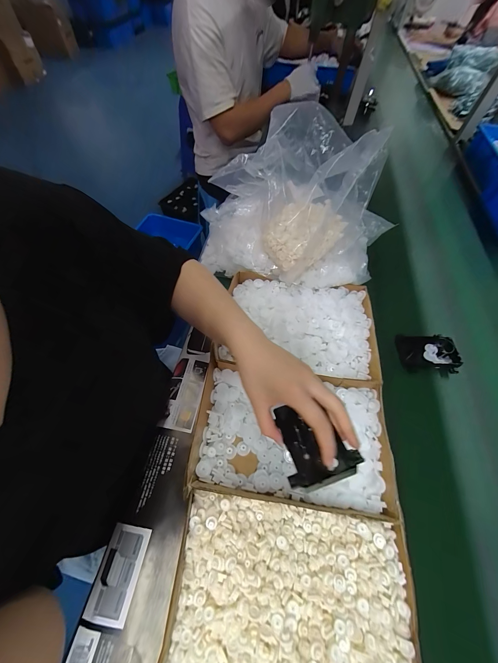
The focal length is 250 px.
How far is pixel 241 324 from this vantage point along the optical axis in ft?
1.023

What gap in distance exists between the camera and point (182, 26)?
25.03 inches

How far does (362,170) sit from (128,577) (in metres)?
0.683

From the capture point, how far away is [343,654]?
250 mm

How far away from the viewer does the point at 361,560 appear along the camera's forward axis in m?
0.293

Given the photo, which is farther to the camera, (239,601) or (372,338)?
(372,338)

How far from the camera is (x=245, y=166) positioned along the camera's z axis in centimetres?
45.0

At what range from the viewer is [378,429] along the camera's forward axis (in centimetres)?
36.9

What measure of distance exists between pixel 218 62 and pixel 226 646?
110.6cm

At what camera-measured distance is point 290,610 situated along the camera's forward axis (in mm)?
272

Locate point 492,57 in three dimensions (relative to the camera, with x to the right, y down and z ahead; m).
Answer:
(0.816, -0.919, 0.850)

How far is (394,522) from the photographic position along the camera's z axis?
30.2 cm

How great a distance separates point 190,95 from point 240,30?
211 millimetres

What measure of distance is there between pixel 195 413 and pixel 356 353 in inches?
11.20

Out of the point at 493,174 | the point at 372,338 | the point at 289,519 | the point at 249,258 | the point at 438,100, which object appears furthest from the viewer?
the point at 438,100

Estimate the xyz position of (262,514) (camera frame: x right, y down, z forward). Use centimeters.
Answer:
(1.7, 23.8, 33.1)

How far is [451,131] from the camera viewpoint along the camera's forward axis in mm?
964

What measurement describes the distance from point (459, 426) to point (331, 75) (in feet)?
4.116

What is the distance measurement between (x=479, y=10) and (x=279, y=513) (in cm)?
226.3

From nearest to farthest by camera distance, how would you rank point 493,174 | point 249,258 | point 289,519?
1. point 289,519
2. point 249,258
3. point 493,174

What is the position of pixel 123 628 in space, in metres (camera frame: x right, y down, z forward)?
(-0.138, 0.329, 0.281)

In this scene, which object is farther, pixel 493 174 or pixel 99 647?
pixel 493 174

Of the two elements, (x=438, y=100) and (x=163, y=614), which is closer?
(x=163, y=614)
